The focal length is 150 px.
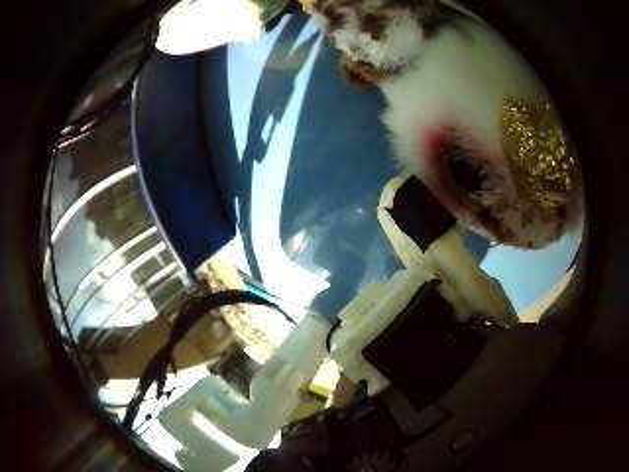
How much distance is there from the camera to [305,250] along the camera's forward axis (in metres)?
0.16

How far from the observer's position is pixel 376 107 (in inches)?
2.58

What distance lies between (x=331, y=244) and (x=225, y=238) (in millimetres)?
173

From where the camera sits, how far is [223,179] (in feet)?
0.57

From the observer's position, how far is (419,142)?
6.4 cm

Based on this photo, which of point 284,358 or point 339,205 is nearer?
point 339,205

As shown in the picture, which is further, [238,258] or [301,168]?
[238,258]

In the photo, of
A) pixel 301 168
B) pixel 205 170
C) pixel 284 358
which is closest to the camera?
pixel 301 168

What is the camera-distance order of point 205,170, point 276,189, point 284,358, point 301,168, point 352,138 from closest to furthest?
point 352,138 → point 301,168 → point 276,189 → point 205,170 → point 284,358

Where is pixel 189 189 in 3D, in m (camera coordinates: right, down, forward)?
(-0.156, -0.054, 0.149)

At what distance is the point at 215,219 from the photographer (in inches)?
7.57

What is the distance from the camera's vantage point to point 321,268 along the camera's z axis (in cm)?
15.7

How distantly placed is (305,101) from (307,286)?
0.20 m

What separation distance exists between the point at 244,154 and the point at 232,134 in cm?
2.9

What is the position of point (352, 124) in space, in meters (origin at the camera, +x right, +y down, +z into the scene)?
(0.025, -0.067, 0.078)

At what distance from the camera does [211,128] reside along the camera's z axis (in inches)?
5.47

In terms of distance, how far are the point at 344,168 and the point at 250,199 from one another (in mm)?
117

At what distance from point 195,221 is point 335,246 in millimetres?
180

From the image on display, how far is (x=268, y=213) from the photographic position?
158 mm

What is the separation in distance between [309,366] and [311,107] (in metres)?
0.36

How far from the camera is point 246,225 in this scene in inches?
7.64

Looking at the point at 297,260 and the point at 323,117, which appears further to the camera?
the point at 297,260

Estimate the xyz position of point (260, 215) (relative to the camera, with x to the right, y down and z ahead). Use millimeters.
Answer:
(-62, -20, 168)
